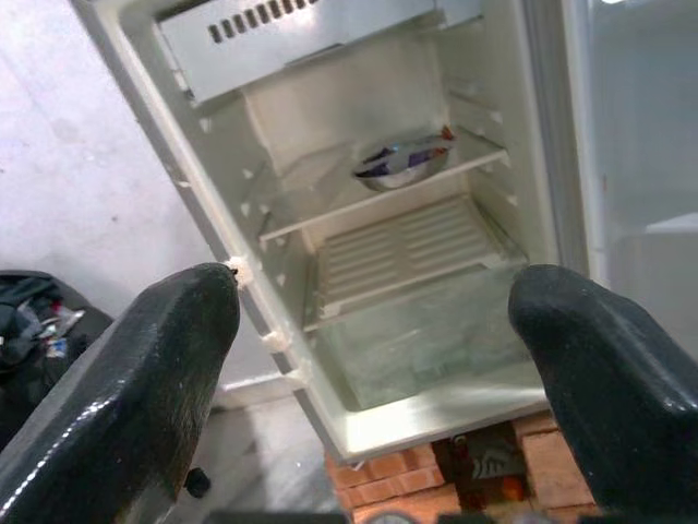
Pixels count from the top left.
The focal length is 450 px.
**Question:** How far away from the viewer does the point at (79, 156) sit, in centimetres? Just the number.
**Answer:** 97

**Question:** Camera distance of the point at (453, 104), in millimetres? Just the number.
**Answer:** 804

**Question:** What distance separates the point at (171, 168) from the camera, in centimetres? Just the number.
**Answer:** 52

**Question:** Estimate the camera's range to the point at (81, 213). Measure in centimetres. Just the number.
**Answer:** 103

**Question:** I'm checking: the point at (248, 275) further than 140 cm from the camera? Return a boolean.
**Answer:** false

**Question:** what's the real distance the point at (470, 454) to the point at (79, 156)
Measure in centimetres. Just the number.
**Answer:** 106

